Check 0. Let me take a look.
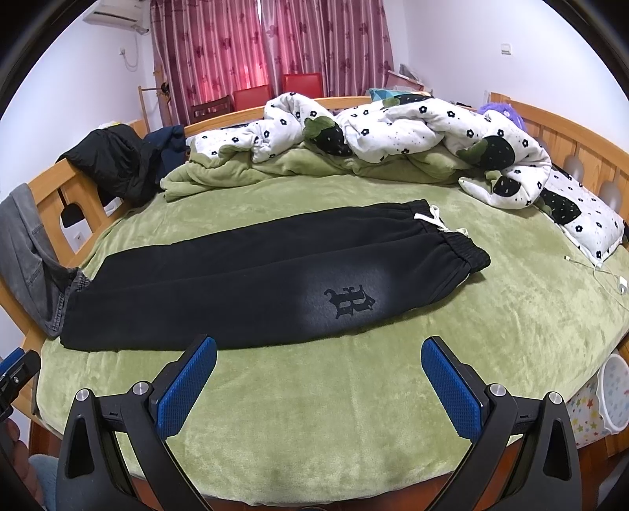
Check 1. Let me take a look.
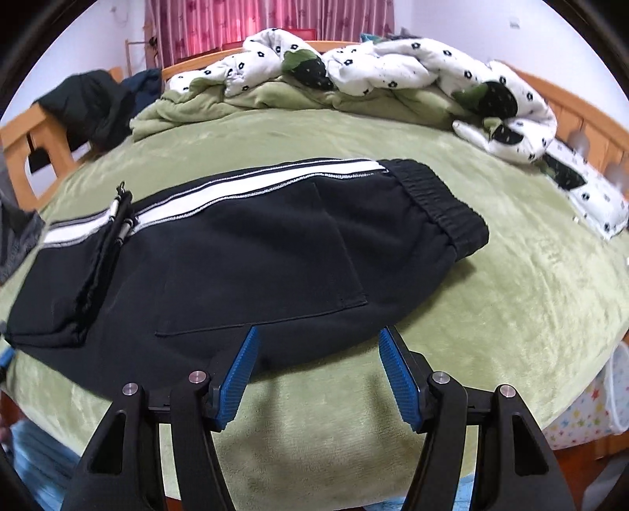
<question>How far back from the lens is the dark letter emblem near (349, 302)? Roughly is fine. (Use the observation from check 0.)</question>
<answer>The depth is 362 mm.</answer>
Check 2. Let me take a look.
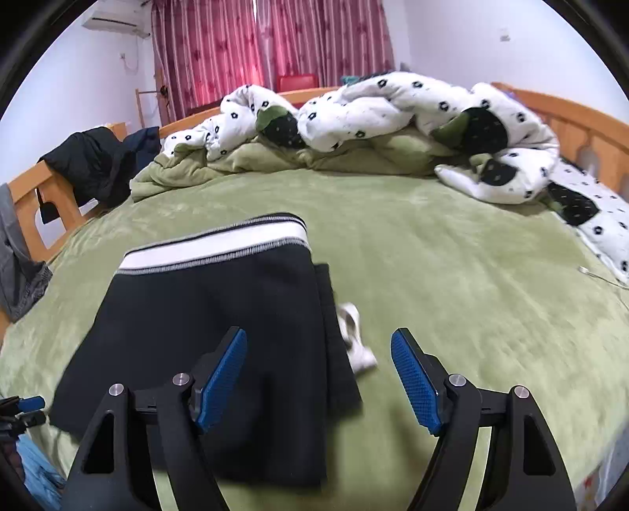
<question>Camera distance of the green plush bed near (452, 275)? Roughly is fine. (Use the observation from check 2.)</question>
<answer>Roughly 277 mm from the viewpoint.</answer>
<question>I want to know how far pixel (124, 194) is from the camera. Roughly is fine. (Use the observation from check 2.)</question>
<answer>Pixel (124, 194) sits about 831 mm away.</answer>
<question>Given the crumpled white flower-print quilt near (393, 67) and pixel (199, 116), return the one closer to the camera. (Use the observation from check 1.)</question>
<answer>The crumpled white flower-print quilt near (393, 67) is nearer.</answer>
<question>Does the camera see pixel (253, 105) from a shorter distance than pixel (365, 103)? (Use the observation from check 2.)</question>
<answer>no</answer>
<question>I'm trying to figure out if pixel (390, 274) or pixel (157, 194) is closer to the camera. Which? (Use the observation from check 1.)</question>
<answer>Closer: pixel (390, 274)</answer>
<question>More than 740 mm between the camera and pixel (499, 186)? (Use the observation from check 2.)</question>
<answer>no</answer>
